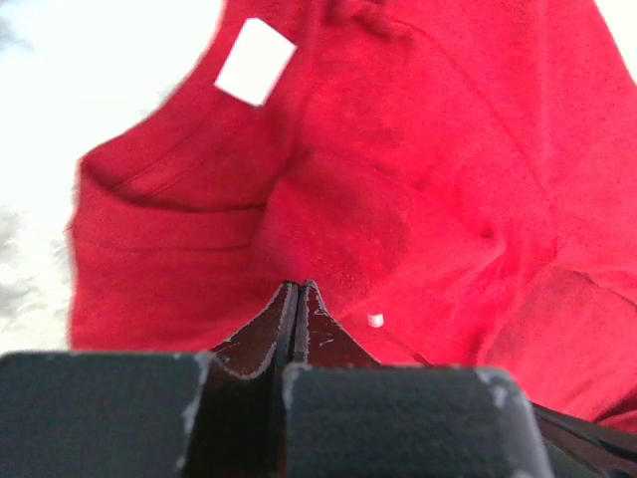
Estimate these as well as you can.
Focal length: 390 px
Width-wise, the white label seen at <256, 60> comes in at 2.0 centimeters.
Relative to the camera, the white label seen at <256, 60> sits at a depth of 14.5 centimeters.
